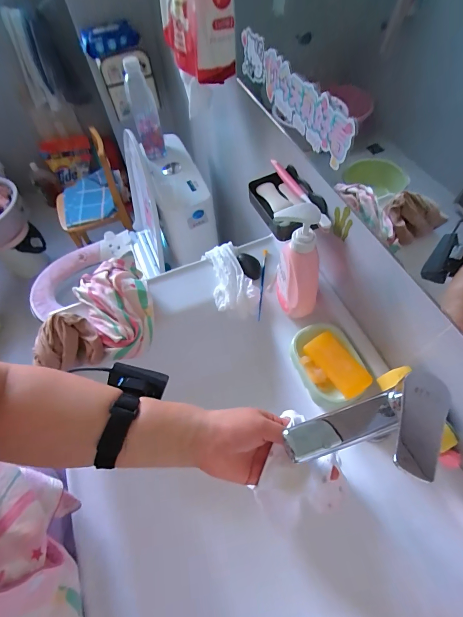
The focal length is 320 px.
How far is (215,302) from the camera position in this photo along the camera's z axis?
0.61 metres

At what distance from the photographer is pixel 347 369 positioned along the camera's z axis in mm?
478

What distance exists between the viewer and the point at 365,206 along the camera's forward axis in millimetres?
609

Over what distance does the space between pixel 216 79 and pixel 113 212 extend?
117.6 cm

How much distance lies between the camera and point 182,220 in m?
0.93

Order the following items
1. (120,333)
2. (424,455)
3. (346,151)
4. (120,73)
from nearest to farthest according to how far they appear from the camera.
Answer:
(346,151)
(424,455)
(120,333)
(120,73)

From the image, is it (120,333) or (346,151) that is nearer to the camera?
(346,151)

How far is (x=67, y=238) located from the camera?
2.28 metres

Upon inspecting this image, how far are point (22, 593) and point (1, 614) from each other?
2.3cm

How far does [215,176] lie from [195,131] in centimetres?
21.5

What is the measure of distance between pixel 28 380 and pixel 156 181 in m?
0.77

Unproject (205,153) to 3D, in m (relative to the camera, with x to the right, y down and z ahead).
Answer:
(-0.076, -0.452, 0.928)

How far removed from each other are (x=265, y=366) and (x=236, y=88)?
53.3cm

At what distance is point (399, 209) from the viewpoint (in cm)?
62.0

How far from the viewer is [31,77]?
1584 mm

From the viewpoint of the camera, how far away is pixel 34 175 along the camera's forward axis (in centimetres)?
197.9

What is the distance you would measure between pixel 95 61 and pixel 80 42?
65mm

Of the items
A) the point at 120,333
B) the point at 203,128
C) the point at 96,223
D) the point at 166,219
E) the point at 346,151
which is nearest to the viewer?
the point at 346,151

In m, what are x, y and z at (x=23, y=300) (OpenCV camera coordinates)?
(-1.231, -0.045, 1.878)

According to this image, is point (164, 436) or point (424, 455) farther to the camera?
point (164, 436)

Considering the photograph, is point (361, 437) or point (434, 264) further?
point (434, 264)

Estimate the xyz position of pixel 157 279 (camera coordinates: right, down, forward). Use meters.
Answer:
(-0.150, -0.060, 0.642)

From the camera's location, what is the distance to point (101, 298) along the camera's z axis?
545mm
